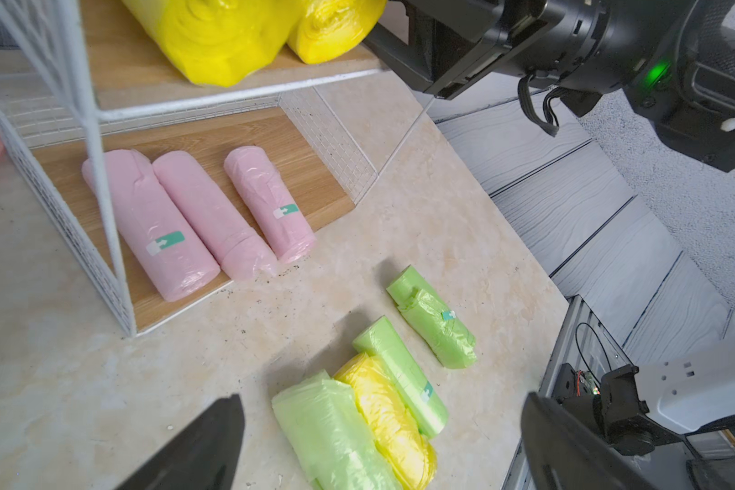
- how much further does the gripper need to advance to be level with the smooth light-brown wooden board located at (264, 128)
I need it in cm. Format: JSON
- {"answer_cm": 38.7}
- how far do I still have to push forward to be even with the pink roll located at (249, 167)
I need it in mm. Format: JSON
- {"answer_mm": 272}
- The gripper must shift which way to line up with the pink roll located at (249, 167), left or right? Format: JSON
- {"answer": "left"}
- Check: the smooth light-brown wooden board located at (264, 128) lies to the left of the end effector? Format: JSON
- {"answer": true}
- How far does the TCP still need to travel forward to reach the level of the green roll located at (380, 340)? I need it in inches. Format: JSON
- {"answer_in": 7.6}
